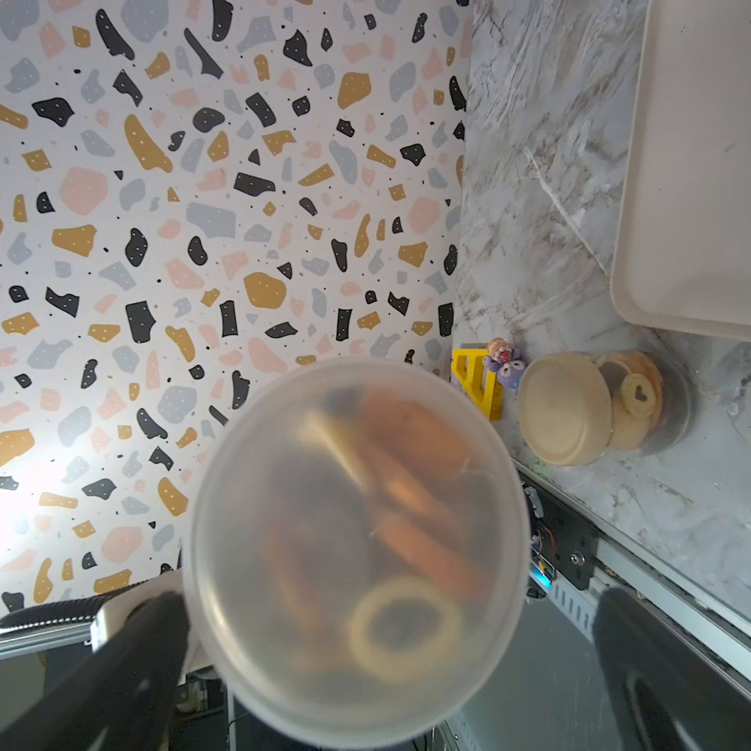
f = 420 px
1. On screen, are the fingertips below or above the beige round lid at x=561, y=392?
below
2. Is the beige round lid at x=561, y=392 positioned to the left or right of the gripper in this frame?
right
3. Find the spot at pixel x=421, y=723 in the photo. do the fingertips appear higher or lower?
higher
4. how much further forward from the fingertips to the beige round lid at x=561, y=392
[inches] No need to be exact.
8 in
